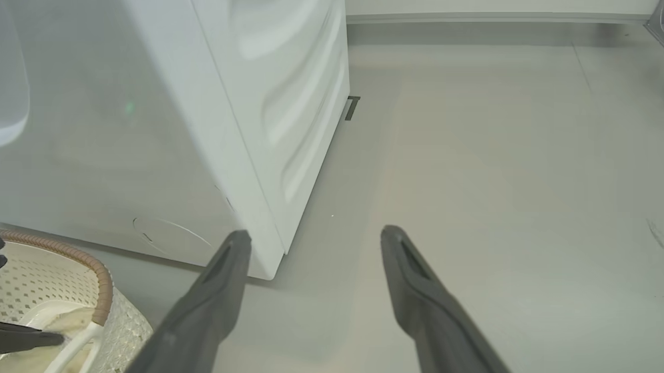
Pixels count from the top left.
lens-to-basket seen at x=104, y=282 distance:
28.7 centimeters
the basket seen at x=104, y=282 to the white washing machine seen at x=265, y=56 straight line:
26.1 centimeters
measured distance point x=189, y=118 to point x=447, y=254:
36.1 centimeters
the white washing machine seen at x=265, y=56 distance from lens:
31.4 centimeters
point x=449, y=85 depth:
70.0 centimeters
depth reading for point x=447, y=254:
44.0 centimeters
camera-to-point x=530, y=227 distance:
45.8 centimeters
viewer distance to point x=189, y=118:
22.3 centimeters
